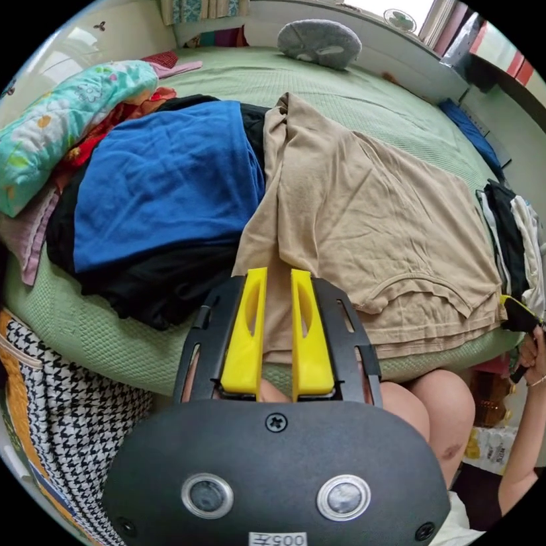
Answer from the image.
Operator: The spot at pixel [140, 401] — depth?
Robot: 35.4 centimeters
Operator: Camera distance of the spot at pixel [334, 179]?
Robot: 20.2 centimeters
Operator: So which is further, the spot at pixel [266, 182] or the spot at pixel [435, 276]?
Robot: the spot at pixel [435, 276]
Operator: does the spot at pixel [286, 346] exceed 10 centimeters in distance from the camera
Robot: yes
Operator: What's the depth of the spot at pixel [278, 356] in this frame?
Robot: 18.1 centimeters
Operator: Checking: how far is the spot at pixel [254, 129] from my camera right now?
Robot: 20.3 centimeters
